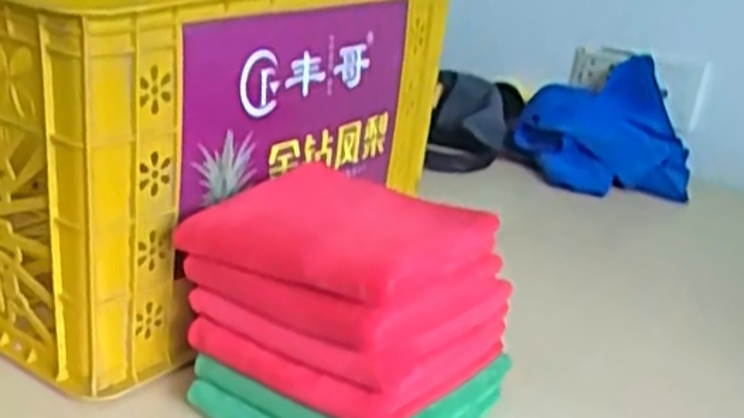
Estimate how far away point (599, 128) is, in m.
1.259
